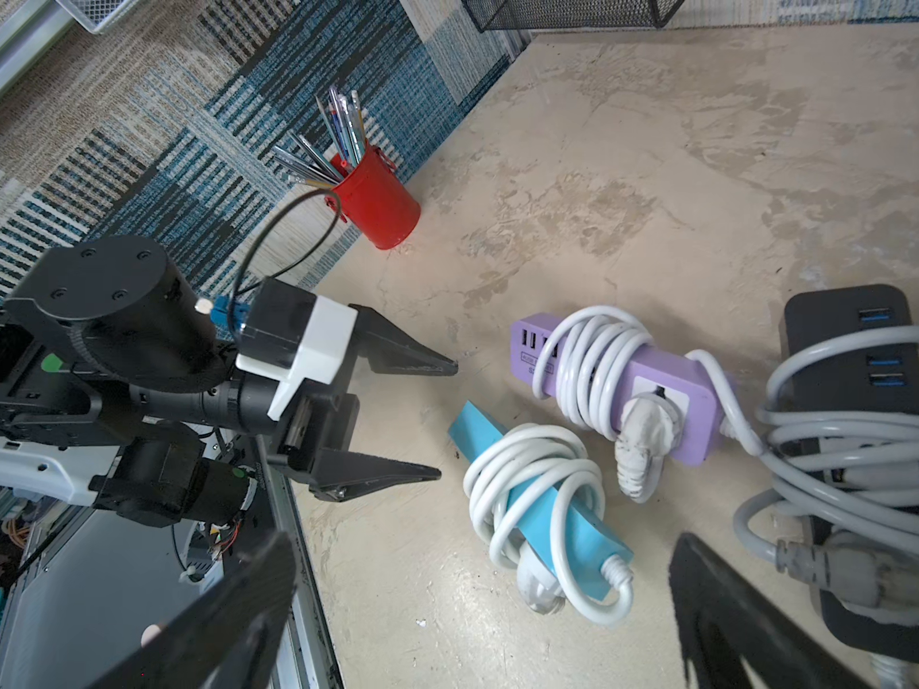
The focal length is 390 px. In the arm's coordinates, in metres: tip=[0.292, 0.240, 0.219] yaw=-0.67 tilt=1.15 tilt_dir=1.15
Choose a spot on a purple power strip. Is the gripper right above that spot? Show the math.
Purple power strip: at (656, 367)
Going straight down, the gripper lands at: (621, 603)
Offset right in the picture: about 0.045 m
Offset up in the picture: about 0.114 m
Picture right, in the arm's axes = (cos(yaw), sin(yaw)) = (cos(-0.67), sin(-0.67)) = (0.784, -0.621)
Picture up, in the arm's axes = (-sin(yaw), cos(yaw)) = (0.621, 0.784)
Move = offset right * picture right + offset up * picture up = 0.045 * (0.784, -0.621) + 0.114 * (0.621, 0.784) = (0.106, 0.061) m
Target = tip + move = (0.292, 0.240) + (0.106, 0.061) = (0.398, 0.301) m
Distance to move = sqrt(0.106^2 + 0.061^2) = 0.122 m
Lined up (within 0.02 m)? 0.122 >= 0.02, so no
